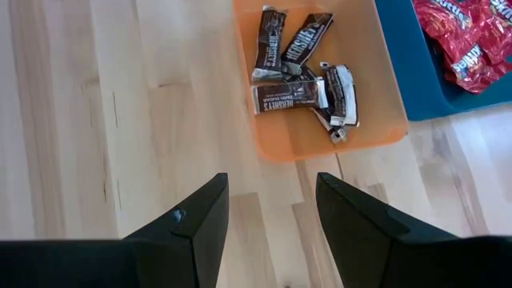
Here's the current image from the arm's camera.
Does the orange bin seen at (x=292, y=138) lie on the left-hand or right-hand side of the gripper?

Looks like right.

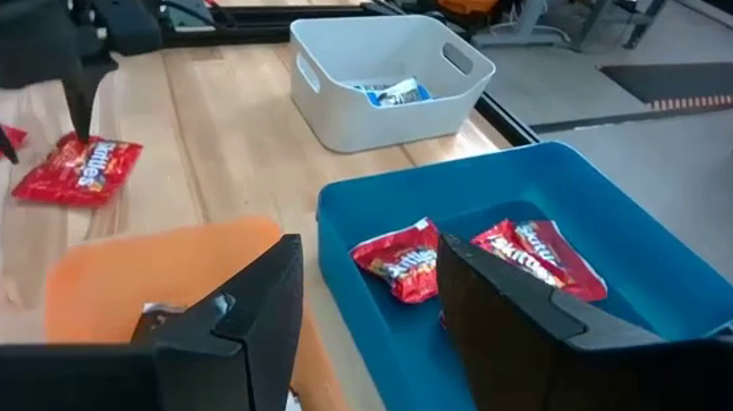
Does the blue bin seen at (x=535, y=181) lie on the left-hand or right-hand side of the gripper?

Looks like right.

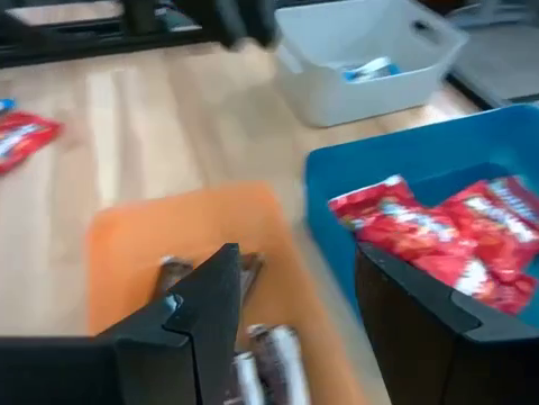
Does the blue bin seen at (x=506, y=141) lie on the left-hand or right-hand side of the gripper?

Looks like right.

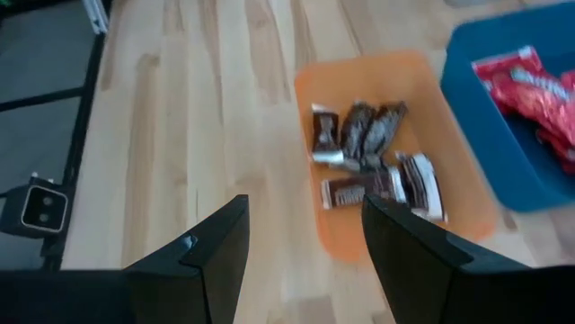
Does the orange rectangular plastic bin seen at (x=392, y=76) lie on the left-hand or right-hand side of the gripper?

Looks like right.

